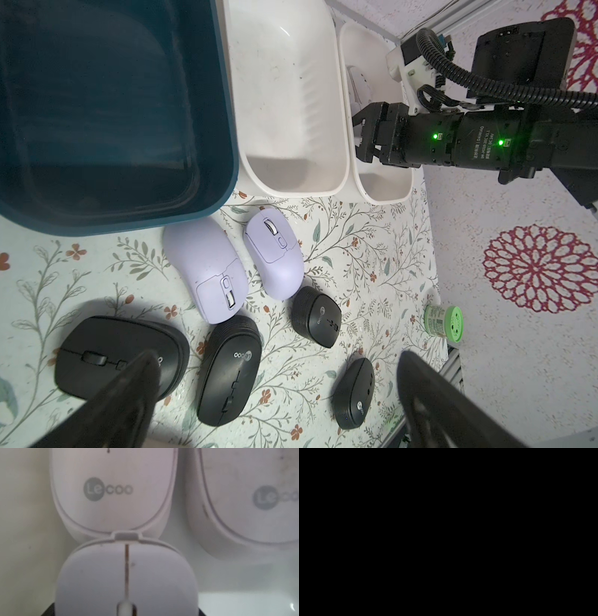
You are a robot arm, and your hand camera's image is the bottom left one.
**Question:** what in-plane offset gets the end effector aligned with the white mouse at (126, 605) in the wrist cam view
Options: right: 0.1 centimeters, then down: 2.9 centimeters | right: 0.1 centimeters, then up: 2.9 centimeters
**Answer:** right: 0.1 centimeters, then up: 2.9 centimeters

